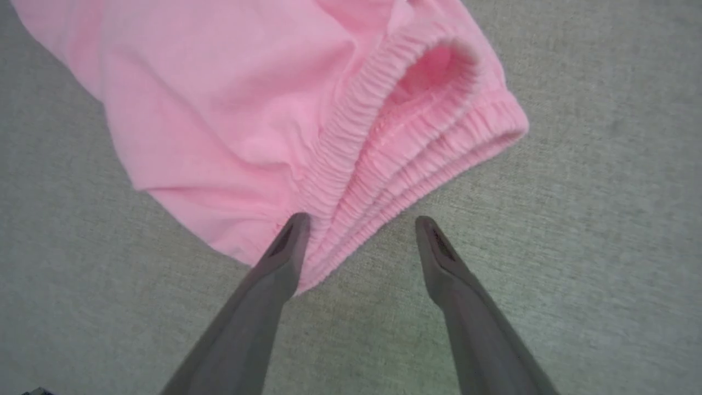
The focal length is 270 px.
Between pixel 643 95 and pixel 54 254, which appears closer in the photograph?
pixel 643 95

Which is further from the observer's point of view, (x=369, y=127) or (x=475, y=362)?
(x=369, y=127)

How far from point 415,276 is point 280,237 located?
0.181 ft

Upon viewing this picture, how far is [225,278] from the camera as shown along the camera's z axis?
117 mm

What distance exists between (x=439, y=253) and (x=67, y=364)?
19.1 centimetres

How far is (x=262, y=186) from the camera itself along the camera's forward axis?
0.11 m

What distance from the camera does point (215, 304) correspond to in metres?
0.12

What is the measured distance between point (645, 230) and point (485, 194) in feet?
0.20

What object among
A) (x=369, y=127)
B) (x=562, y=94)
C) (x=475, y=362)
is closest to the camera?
(x=475, y=362)

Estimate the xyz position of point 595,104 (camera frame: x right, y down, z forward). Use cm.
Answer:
(10.0, -3.8, 10.8)

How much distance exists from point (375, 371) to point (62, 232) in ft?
0.54

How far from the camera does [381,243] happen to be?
11.0cm

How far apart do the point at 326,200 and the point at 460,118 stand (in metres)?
0.06

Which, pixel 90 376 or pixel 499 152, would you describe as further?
pixel 90 376

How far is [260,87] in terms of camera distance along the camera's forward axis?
102 mm

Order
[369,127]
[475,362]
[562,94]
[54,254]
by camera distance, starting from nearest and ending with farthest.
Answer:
1. [475,362]
2. [369,127]
3. [562,94]
4. [54,254]

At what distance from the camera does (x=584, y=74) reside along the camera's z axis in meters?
0.11

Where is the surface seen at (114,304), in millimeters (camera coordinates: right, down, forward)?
(-113, 51, 125)

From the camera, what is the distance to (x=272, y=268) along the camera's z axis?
76 millimetres

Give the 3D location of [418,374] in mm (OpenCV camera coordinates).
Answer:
(26, 69, 105)

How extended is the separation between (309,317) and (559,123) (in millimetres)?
129

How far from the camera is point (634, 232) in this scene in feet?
0.33

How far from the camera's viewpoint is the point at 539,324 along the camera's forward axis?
100mm
